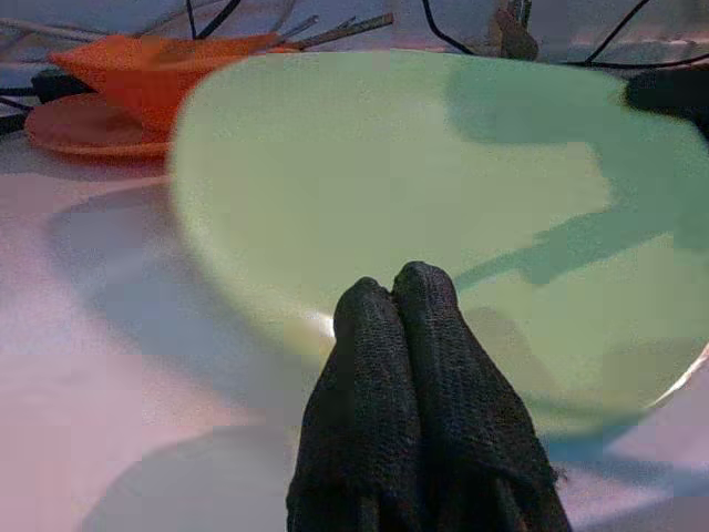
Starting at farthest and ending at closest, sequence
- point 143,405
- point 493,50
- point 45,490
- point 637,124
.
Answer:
point 493,50
point 637,124
point 143,405
point 45,490

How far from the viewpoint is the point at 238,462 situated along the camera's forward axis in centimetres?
12.6

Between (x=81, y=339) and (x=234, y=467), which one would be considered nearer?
(x=234, y=467)

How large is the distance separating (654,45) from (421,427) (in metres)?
0.80

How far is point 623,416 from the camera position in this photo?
0.426ft

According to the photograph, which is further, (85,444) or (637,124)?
(637,124)

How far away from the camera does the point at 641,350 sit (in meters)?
0.13

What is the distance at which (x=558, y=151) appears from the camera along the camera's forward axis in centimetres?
19.5

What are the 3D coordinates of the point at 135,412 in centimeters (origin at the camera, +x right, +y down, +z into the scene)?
(-6.9, 4.5, 13.9)

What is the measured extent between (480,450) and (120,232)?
22.6cm

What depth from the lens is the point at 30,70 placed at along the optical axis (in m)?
0.44

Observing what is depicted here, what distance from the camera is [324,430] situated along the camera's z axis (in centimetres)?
6.2

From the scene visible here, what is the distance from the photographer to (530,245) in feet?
0.52

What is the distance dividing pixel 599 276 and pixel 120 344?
168mm

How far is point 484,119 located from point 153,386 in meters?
0.17

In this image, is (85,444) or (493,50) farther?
(493,50)

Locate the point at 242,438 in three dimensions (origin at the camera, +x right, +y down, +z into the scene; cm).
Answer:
(-3.4, 5.0, 13.2)

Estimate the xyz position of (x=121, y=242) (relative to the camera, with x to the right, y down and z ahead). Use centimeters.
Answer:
(-11.8, -1.3, 22.2)

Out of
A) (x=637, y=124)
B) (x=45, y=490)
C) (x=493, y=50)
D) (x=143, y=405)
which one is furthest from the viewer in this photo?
(x=493, y=50)

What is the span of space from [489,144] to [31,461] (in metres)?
0.20

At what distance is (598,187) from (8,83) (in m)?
0.53

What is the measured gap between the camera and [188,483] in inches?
4.77

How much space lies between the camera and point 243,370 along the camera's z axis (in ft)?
0.50
